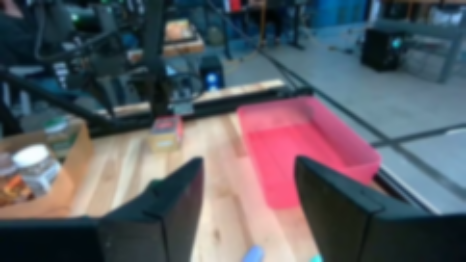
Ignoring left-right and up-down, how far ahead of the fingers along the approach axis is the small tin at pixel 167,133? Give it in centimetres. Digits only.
39.4
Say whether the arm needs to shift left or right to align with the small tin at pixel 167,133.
left
